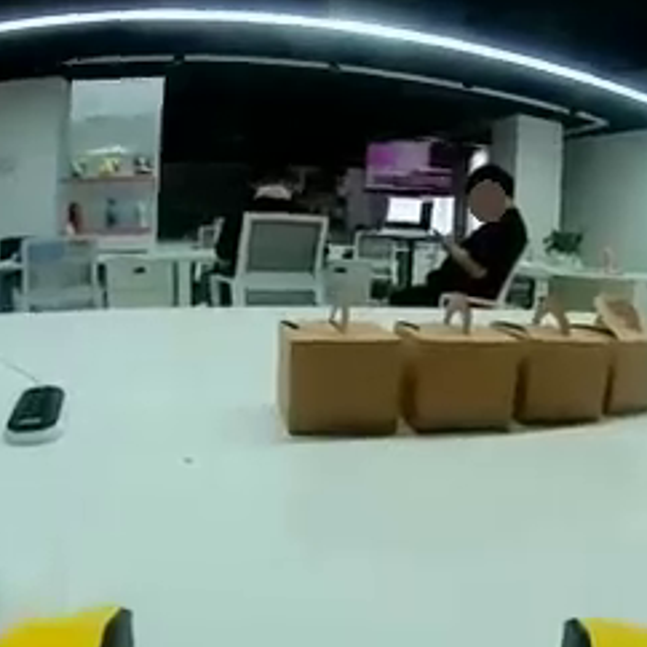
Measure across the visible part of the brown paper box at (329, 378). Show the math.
True span ≈ 10.3 cm
Opposite edges: (279, 378), (399, 378)
Span in the image = 399 − 279 = 120 px
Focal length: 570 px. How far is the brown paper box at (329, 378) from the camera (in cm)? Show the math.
Distance from the camera = focal length × true span / span in the image = 570 × 10.3 / 120 = 48.9 cm
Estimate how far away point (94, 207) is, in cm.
369.9
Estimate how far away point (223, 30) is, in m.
4.153
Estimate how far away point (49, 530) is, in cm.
29.7
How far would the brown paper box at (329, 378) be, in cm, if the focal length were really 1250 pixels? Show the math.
Distance from the camera = focal length × true span / span in the image = 1250 × 10.3 / 120 = 107.3 cm
